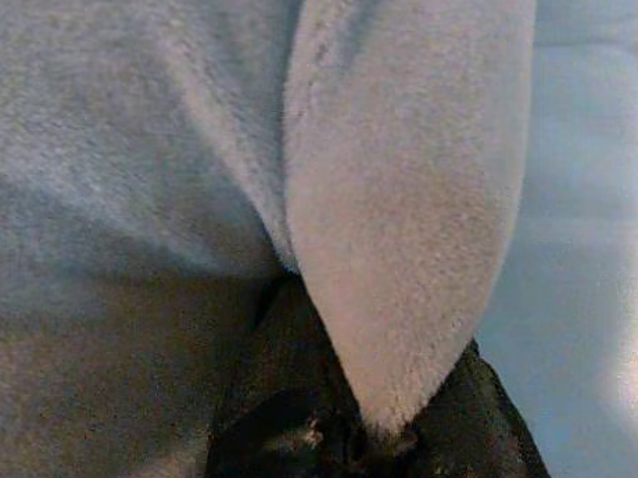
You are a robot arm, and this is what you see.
Q1. How far does the spot at pixel (133, 183) lie from the point of view of this shot (centimetres)?
A1. Approx. 6.6 centimetres.

Q2. Please compute the straight-line distance between the spot at pixel (357, 236) and the spot at pixel (280, 83). (Unit: centimetres)
A2. Approx. 2.0 centimetres.

Q3. If you stretched a string from the spot at pixel (139, 118) straight to the spot at pixel (133, 183), how long would it be (centimetres)?
A3. Approx. 0.8 centimetres.

Q4. The spot at pixel (321, 327) is how far from the camera (centimetres)?
A4. Approx. 6.7 centimetres.

